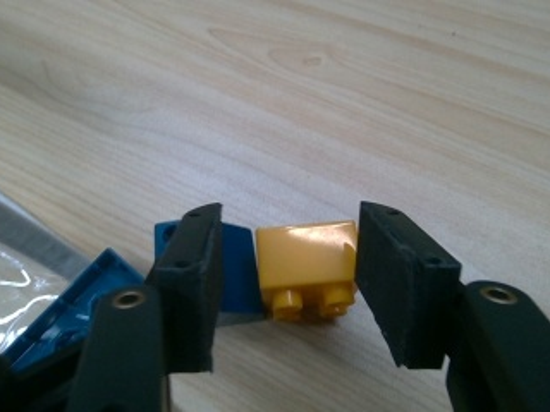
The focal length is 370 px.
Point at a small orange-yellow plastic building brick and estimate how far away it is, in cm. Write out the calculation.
Pixel: (306, 253)
Endpoints: (260, 275), (353, 267)
Size in pixels = √((353 − 260)² + (275 − 267)²) = 93 px
Actual size ≈ 2.6 cm
Distance from the camera = focal length × actual size / size in pixels = 370 × 2.6 / 93 = 10.3 cm
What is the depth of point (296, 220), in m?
0.152
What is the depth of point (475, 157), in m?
0.160
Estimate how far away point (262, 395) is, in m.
0.124
